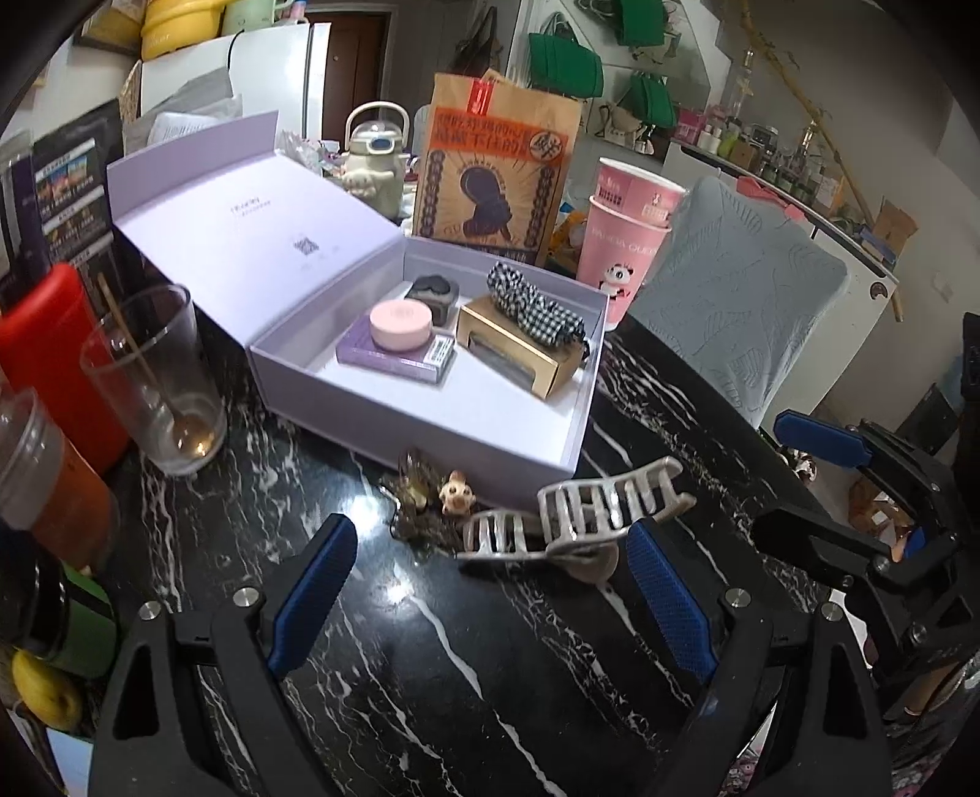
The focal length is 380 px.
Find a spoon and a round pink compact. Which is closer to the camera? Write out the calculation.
Spoon: at (192, 433), depth: about 18.6 cm
Round pink compact: at (399, 322), depth: about 27.9 cm
Comparison: 18.6 < 27.9
Closer: spoon
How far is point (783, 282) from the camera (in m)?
0.617
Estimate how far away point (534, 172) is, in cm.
32.5
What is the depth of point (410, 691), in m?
0.148
